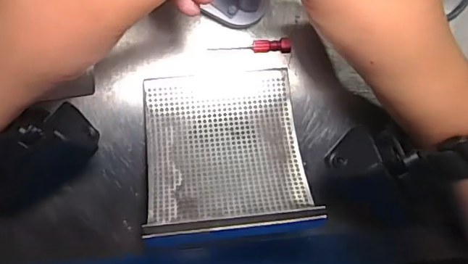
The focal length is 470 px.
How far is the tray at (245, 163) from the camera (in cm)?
30.0
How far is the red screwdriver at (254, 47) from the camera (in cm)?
32.7
